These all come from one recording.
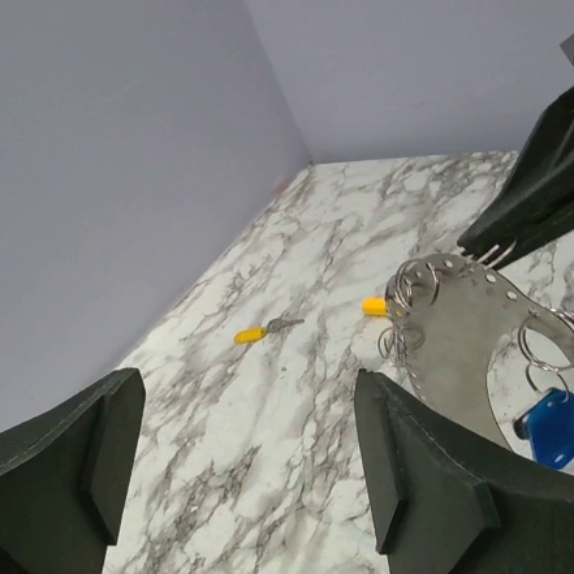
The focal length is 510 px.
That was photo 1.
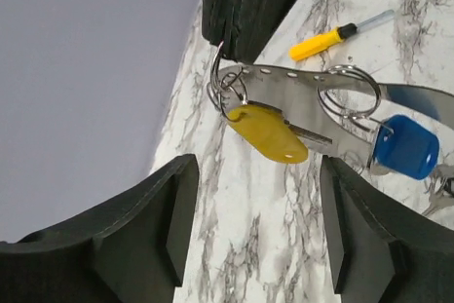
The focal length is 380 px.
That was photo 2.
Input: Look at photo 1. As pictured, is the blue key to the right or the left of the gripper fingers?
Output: Right.
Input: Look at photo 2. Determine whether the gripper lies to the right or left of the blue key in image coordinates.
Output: Left.
